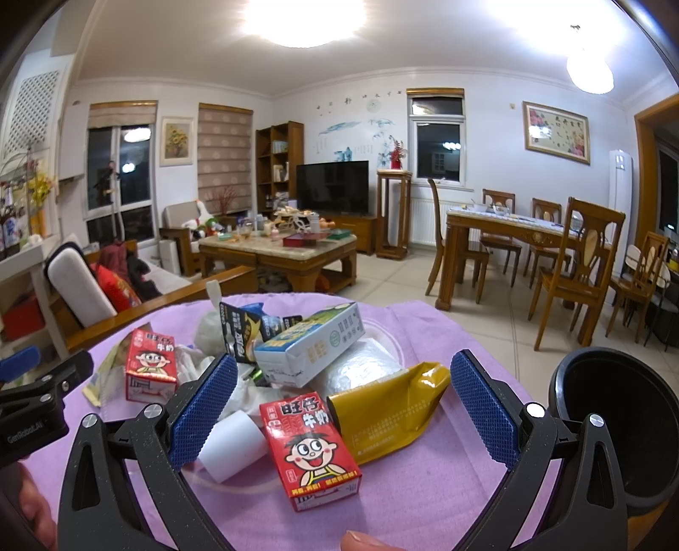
Question: What's the z-distance of the red milk carton near (312, 451) from the camera in inches? Digits only.
Answer: 5.2

Question: Is it the white-blue box near (310, 347) or the yellow pouch near (388, 411) that's farther from the camera?
Answer: white-blue box

Question: Not the pixel distance, the real one: how far is the red milk carton near (312, 451) from the white-blue box near (310, 347) in inches? Digits only.
Answer: 3.3

Question: Is the purple tablecloth near (424, 500) or is the spot at (283, 359) the farther one from the camera?
Answer: spot at (283, 359)

Question: What is the distance between the camera and the spot at (555, 354) in inches? Digits only.
Answer: 51.4

Question: In this picture, how far from the camera is the spot at (470, 347) in inches? Digits only.
Answer: 11.0

Question: Would you say the spot at (286, 114) lies more than 80 in from where the camera is?
Answer: yes

Question: From the camera's viewpoint, is the spot at (387, 149) closer in than the spot at (498, 436)?
Answer: no

